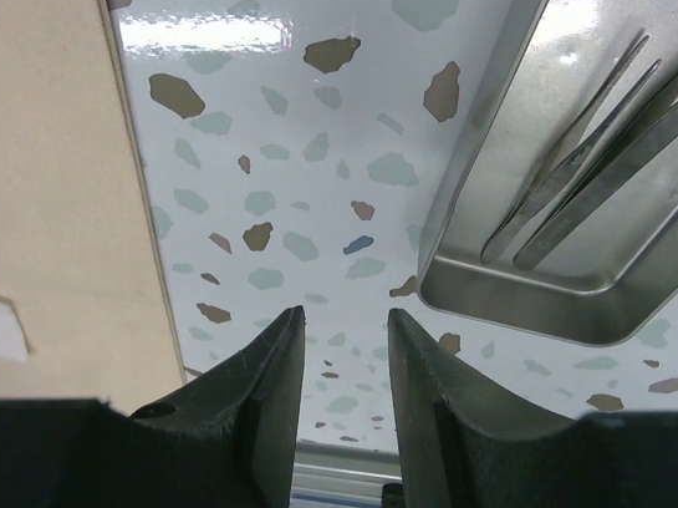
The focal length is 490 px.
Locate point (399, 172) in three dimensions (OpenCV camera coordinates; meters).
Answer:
(0.023, -0.031, 0.188)

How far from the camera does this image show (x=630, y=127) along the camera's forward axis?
6.19 inches

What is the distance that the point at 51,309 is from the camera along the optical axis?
0.946 ft

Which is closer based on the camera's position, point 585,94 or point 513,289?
point 585,94

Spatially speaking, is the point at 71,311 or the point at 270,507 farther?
the point at 71,311

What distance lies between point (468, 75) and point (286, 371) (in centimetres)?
11.2

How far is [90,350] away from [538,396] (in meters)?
0.276

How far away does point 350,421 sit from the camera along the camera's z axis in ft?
1.075

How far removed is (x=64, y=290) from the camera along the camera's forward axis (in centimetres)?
27.4

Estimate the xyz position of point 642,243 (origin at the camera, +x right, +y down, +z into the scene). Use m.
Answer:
(0.121, -0.004, 0.190)

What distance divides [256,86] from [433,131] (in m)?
0.065

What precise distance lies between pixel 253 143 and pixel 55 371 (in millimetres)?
255

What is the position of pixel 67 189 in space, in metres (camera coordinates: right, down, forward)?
(-0.121, -0.029, 0.220)

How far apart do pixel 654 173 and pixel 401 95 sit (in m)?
0.094

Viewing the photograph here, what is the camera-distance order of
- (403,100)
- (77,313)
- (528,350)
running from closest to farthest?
(403,100), (528,350), (77,313)

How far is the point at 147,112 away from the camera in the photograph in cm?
18.8

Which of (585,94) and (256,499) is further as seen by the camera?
(585,94)

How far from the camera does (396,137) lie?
0.585 ft

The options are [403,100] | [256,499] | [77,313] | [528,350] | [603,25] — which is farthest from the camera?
[77,313]

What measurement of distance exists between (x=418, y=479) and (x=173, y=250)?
188 millimetres

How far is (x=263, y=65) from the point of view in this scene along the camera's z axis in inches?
6.61

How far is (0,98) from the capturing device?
0.192 m

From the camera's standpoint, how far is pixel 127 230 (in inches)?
9.14
